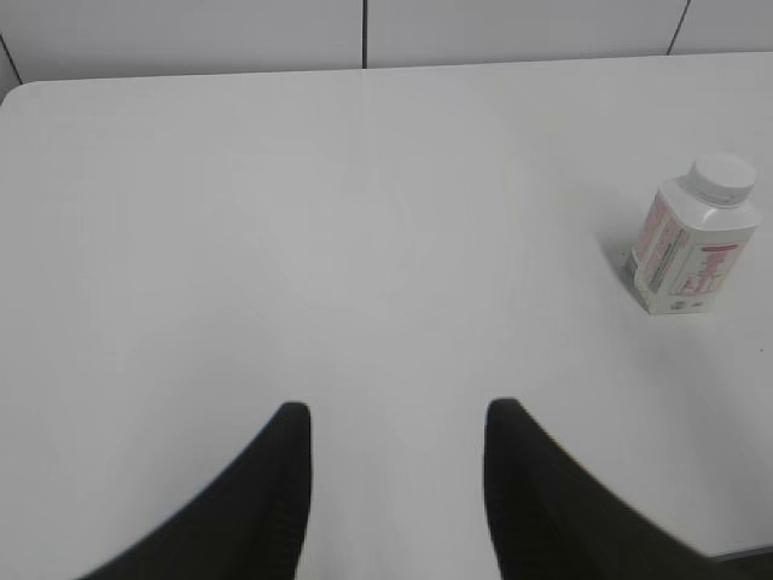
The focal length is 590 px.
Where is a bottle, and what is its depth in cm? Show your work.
Location: (689, 254)
Edge pixels: (647, 309), (738, 157)
Apparent size = sqrt((738 - 647)^2 + (309 - 157)^2) = 177 px
Real size: about 11.5 cm
Distance = focal length * real size / apparent size = 590 * 11.5 / 177 = 38.3 cm
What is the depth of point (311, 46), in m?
0.67
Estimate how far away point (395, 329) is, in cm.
41.1
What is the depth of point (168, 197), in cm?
50.7
